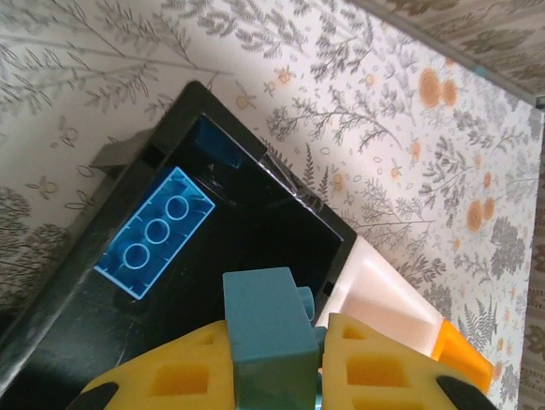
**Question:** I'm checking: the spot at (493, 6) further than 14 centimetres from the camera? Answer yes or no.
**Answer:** yes

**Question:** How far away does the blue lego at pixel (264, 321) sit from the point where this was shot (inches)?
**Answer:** 3.2 inches

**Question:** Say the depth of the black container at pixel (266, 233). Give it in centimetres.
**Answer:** 23.3 centimetres

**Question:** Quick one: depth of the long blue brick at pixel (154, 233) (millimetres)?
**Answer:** 187 millimetres

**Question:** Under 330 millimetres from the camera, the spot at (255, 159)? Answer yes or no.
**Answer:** yes

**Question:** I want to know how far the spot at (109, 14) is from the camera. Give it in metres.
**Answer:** 0.189 metres

